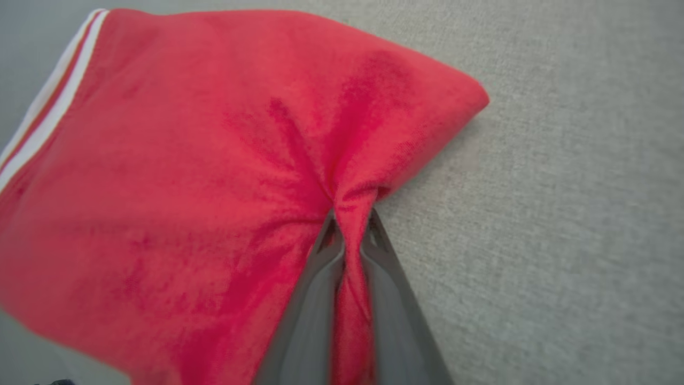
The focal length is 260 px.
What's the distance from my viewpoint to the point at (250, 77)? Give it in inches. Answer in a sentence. Looking through the camera, the point at (250, 77) is about 4.6 in away.
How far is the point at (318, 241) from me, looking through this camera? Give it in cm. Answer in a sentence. The distance from the camera to the point at (318, 241) is 8.3 cm.
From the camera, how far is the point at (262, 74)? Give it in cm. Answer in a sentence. Measured from the camera, the point at (262, 74) is 11.5 cm away.
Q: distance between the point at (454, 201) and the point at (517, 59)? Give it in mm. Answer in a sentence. The direct distance between the point at (454, 201) and the point at (517, 59) works out to 84 mm.
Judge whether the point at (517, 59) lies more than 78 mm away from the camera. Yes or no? Yes.
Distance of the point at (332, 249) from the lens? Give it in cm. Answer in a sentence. The point at (332, 249) has a depth from the camera of 8.0 cm.
